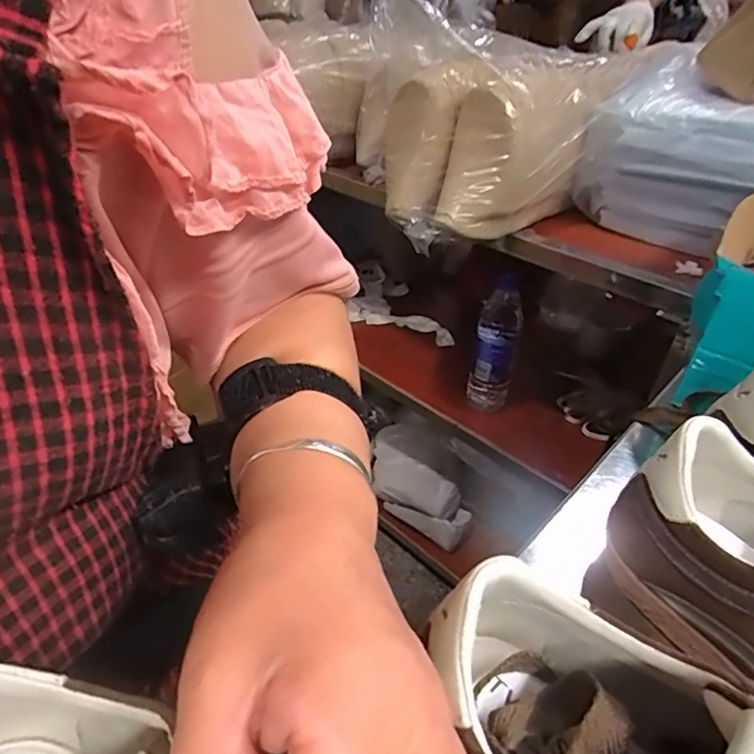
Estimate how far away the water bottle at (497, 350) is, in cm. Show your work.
Edges: (511, 273), (481, 409)
Real span ~ 21.4 cm
Span in pixels = sqrt((511 - 481)**2 + (409 - 273)**2) = 139 px
Focal length ~ 550 px
Depth = focal length * real span / span in pixels = 550 * 21.4 / 139 = 84.7 cm
